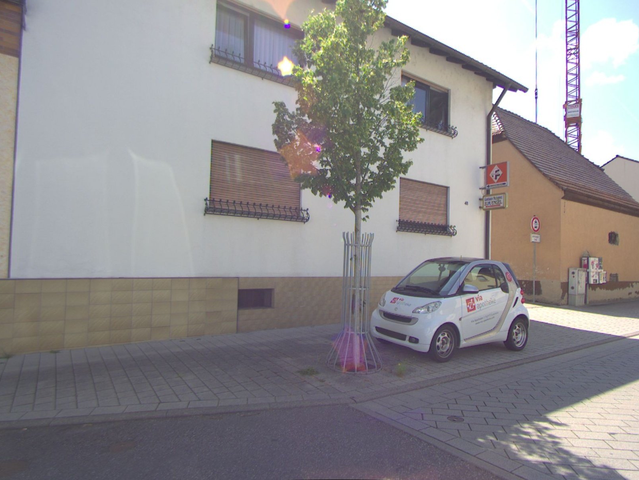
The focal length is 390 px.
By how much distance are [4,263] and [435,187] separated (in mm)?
9558

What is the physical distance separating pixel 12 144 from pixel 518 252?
640 inches

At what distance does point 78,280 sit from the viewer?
633cm

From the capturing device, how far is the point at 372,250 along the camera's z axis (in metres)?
9.62

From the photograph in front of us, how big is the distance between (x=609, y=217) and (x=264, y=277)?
17312 millimetres

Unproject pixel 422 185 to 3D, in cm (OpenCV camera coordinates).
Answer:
(287, -145, 1077)

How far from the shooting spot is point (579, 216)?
15706 mm

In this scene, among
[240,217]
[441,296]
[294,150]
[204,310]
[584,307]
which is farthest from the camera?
[584,307]

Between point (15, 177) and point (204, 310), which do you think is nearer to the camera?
point (15, 177)

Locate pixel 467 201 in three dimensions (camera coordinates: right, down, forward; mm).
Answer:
(4478, -1122, 11651)

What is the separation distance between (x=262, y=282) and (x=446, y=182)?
6.23m

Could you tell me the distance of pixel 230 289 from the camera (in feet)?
24.8

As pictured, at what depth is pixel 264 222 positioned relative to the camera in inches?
318

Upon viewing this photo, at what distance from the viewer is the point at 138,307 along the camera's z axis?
22.2 feet

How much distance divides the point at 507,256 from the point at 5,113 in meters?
16.5

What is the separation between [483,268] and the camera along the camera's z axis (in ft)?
22.7

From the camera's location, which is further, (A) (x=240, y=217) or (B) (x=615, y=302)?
(B) (x=615, y=302)

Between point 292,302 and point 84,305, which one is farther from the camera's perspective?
point 292,302

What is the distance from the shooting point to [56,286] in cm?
615

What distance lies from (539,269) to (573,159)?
8635 mm

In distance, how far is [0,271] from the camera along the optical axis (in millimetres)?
5873

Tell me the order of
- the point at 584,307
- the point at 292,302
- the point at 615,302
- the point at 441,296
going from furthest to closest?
the point at 615,302 > the point at 584,307 > the point at 292,302 > the point at 441,296

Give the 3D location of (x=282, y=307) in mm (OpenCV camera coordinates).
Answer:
(-771, 1347, 8253)
